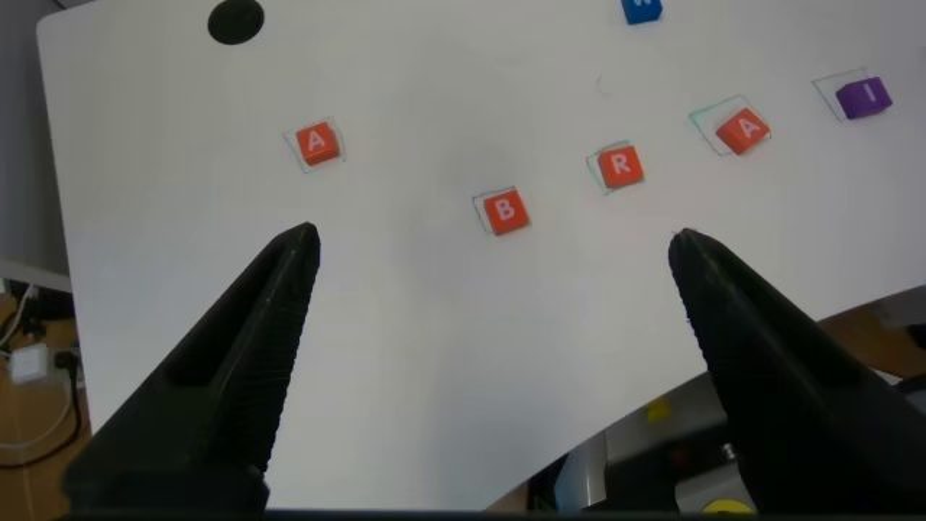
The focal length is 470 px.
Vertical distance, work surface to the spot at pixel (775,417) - 11.7 inches
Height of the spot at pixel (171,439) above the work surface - 12.5 inches
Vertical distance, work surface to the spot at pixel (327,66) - 0.0 inches
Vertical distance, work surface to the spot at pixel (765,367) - 11.7 inches
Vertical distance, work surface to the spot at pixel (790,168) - 0.0 inches
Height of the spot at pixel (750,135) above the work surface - 0.6 inches
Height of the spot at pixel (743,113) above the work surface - 0.6 inches
